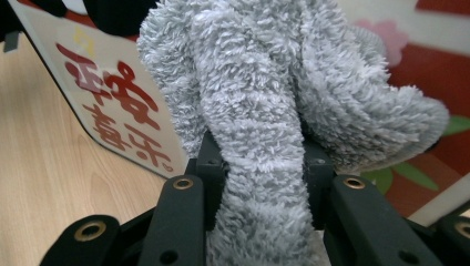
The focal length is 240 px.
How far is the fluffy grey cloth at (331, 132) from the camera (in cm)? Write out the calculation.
Real span: about 9.2 cm
Opposite edges: (177, 132), (441, 132)
Span in the image = 441 - 177 = 264 px
Distance = focal length * real span / span in the image = 240 * 9.2 / 264 = 8.4 cm
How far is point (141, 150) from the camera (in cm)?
23.2
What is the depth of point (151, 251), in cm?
4.9
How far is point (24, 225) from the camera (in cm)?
24.7
